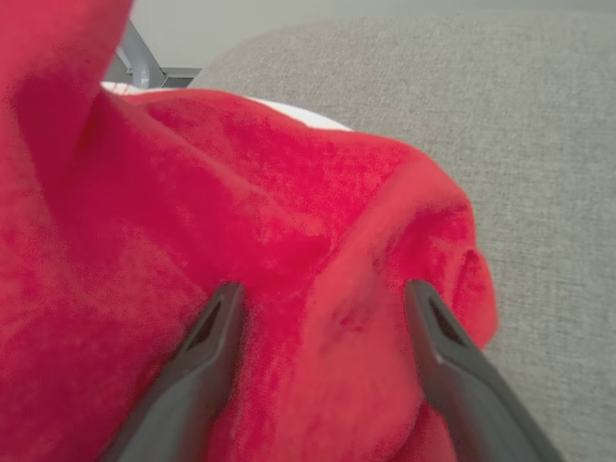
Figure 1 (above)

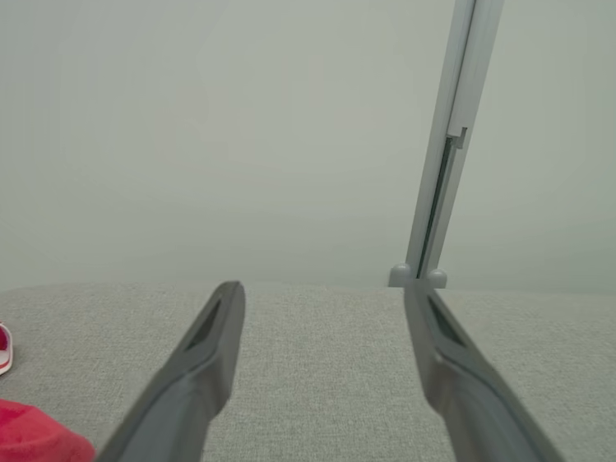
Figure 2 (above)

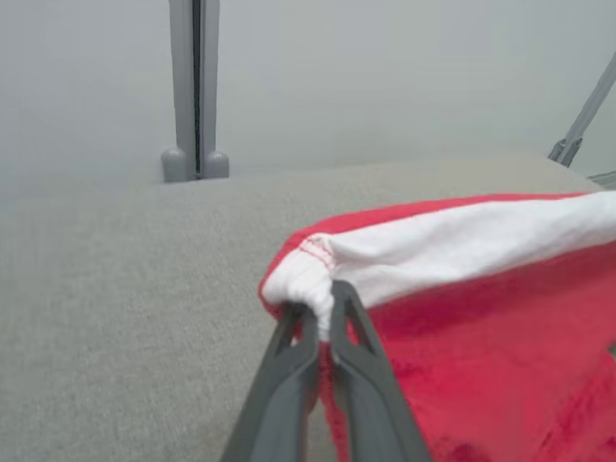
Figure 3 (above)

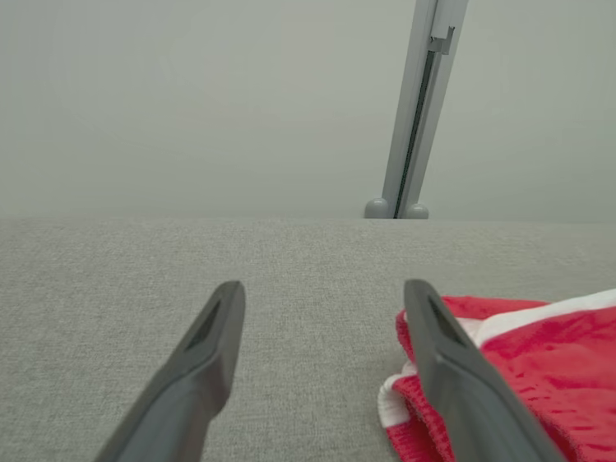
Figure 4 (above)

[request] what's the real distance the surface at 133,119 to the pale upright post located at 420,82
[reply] approximately 42.3 cm
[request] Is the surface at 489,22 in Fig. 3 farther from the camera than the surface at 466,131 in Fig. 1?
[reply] yes
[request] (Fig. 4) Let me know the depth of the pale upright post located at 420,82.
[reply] approximately 61.1 cm
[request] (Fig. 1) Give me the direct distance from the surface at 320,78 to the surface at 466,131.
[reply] approximately 8.1 cm
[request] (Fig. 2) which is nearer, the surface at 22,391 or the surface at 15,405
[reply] the surface at 15,405
